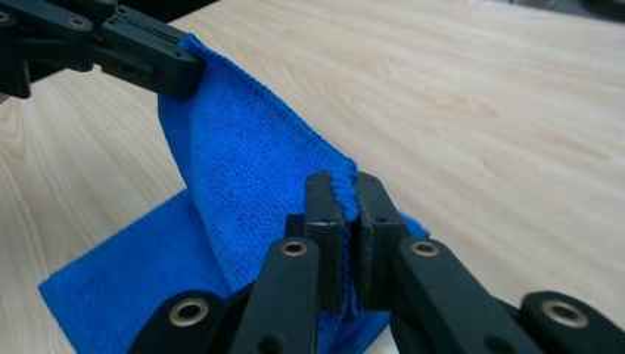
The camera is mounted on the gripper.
<question>Report the depth value at the cloth at (x=243, y=183).</question>
<answer>The camera's distance to the cloth at (x=243, y=183) comes out to 4.3 inches.</answer>
<question>Who is nearer to the camera, pixel (x=382, y=33) or pixel (x=332, y=202)?</question>
<answer>Of pixel (x=382, y=33) and pixel (x=332, y=202), the lower depth value goes to pixel (x=332, y=202).</answer>
<question>how about pixel (x=117, y=242), is it farther than 4 inches from the camera</question>
<answer>Yes</answer>
